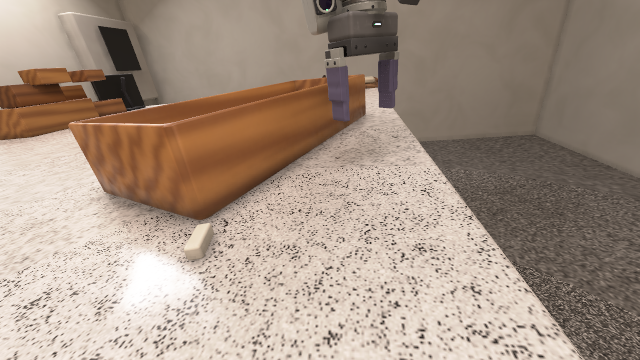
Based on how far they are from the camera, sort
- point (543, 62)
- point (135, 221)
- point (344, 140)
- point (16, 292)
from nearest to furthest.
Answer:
1. point (16, 292)
2. point (135, 221)
3. point (344, 140)
4. point (543, 62)

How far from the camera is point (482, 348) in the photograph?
14.2 centimetres

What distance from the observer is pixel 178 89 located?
322.8cm

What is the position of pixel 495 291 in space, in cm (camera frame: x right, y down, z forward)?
(12.4, 7.9, 17.3)

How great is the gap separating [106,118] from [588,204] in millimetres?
2437

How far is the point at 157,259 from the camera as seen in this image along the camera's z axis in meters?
0.24

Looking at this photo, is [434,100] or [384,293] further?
[434,100]

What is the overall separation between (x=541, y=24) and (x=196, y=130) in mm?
3528

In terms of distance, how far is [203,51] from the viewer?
2979 mm

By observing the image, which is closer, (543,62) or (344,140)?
(344,140)

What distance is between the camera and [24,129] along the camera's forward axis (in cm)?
110.9

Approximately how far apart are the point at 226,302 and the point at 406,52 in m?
3.10

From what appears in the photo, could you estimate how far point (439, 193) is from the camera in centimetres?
30.1

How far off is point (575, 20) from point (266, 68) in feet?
10.23

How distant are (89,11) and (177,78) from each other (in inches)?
37.13

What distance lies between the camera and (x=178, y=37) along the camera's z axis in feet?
9.67

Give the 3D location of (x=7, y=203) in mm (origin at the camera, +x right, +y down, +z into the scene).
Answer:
(-541, 41, 423)

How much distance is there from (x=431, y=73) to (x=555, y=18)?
118.3 centimetres

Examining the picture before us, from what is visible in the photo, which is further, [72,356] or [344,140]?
[344,140]

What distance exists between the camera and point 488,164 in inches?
90.27

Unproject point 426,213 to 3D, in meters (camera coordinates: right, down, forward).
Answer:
(0.116, 0.036, 0.266)

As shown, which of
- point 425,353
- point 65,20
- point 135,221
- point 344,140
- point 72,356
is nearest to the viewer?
point 425,353

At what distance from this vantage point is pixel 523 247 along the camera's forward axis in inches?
52.17
